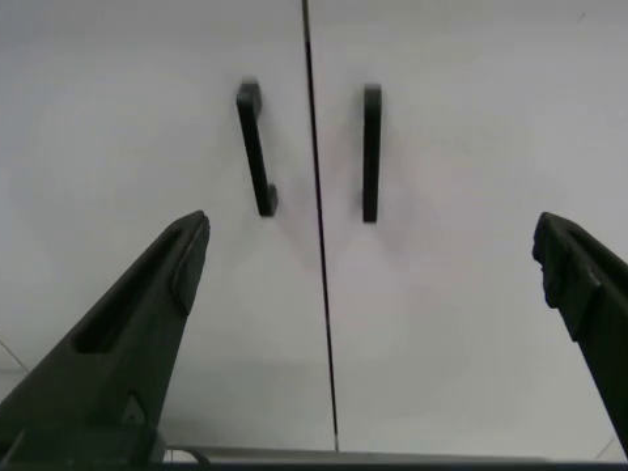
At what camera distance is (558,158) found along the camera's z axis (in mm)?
279

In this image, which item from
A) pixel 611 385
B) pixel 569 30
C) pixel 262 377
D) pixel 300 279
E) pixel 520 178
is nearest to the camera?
pixel 611 385

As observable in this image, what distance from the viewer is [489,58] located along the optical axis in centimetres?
24.2

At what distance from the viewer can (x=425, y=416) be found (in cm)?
52.7

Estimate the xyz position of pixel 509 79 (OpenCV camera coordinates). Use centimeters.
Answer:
(11.8, -9.4, 24.9)

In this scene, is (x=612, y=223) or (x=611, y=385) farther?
(x=612, y=223)

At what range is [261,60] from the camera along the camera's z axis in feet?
0.871

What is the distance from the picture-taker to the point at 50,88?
0.970 ft

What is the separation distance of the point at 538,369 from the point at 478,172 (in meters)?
0.266

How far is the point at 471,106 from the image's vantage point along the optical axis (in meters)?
0.264

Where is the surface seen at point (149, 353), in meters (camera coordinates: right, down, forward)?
(-0.032, 0.023, 0.087)

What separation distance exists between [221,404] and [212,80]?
428mm

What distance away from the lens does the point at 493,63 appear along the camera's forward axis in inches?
9.62

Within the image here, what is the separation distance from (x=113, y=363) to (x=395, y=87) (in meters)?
0.235

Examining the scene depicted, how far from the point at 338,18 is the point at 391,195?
5.07 inches

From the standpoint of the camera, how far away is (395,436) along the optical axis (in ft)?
1.865

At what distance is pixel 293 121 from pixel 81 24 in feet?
0.445

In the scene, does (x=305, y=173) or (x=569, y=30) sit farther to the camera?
(x=305, y=173)

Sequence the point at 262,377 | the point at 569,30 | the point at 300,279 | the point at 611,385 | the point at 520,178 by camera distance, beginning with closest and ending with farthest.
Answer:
the point at 611,385
the point at 569,30
the point at 520,178
the point at 300,279
the point at 262,377

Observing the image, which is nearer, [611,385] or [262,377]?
[611,385]

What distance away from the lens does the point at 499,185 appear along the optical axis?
0.982ft

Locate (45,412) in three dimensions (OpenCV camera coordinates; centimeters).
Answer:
(-3.9, 2.6, 6.6)

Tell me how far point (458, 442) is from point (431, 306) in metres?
0.288
